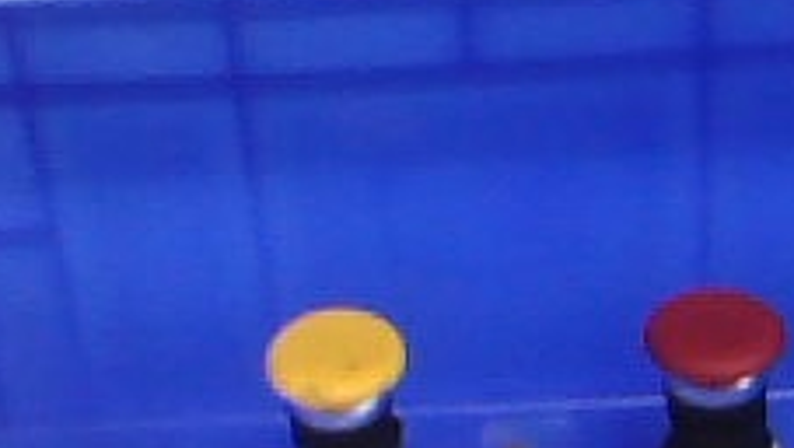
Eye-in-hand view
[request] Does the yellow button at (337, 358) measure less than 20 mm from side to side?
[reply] No
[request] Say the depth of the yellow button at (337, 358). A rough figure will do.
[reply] 476 mm
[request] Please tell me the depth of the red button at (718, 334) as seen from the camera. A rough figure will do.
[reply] 477 mm
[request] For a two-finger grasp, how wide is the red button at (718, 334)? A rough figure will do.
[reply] 38 mm
